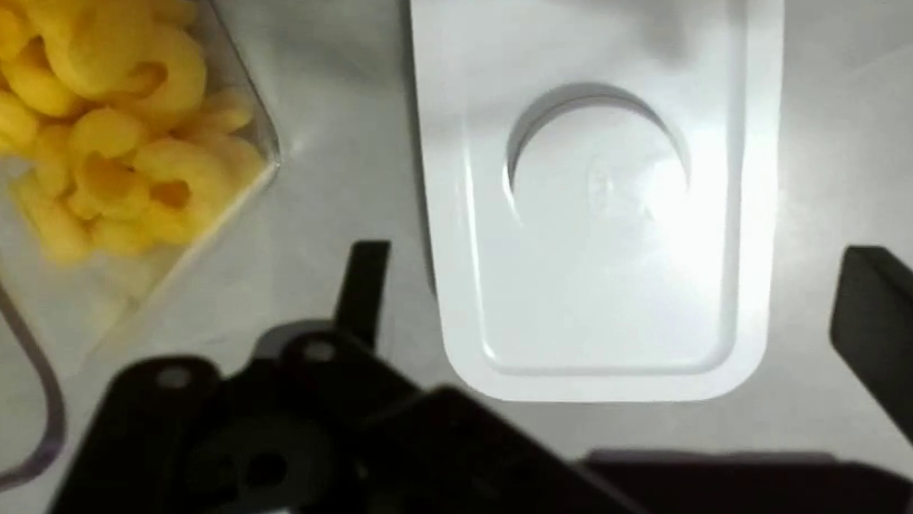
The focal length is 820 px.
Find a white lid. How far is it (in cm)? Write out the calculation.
Location: (599, 311)
Opposite edges: (420, 160), (778, 144)
Size in the image = √((778 − 420)² + (160 − 144)²) = 358 px
Actual size ≈ 12.0 cm
Depth = focal length × actual size ÷ size in the image = 820 × 12.0 ÷ 358 = 27.5 cm
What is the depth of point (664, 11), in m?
0.27
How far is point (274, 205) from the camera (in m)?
0.30
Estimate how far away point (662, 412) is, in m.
0.32
